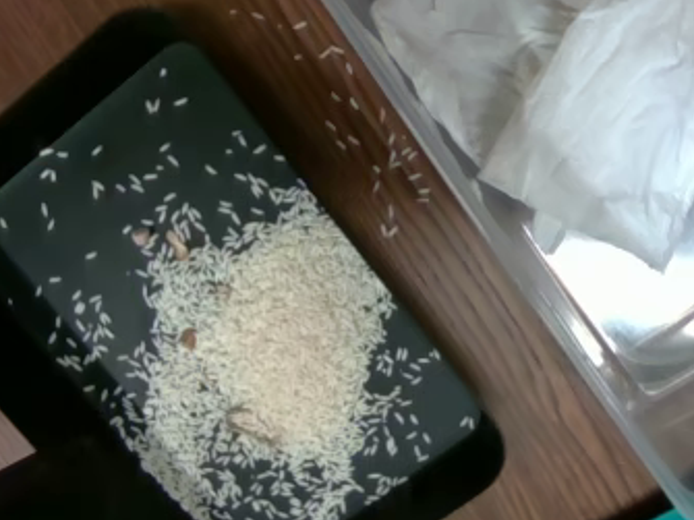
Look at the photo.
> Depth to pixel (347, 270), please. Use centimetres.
34.3 cm or so.
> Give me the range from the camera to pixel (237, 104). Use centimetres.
Looks like 33.6 cm.
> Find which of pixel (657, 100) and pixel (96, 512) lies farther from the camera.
Pixel (657, 100) is farther.
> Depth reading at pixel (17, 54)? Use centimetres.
I'd say 35.2 cm.
